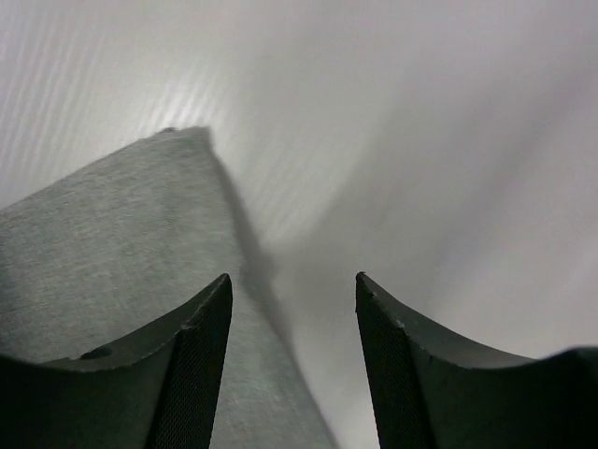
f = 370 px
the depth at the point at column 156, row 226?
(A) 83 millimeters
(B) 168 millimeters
B
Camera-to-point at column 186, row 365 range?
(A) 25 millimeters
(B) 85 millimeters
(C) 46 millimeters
B
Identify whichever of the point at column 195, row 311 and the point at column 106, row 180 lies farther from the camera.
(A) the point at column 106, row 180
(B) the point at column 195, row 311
A
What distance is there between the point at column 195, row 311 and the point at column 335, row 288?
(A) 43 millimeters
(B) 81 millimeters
B
